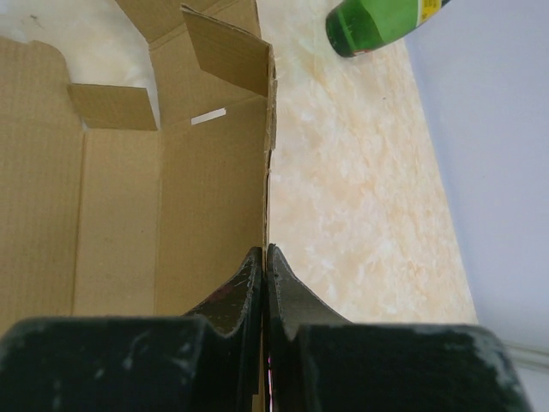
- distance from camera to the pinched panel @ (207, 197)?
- about 19.2 cm
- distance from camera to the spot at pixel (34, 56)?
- about 19.5 cm
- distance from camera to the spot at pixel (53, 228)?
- about 18.2 cm
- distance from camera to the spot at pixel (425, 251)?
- about 52.8 cm
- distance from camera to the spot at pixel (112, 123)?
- about 21.0 cm
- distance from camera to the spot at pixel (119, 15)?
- about 24.1 cm
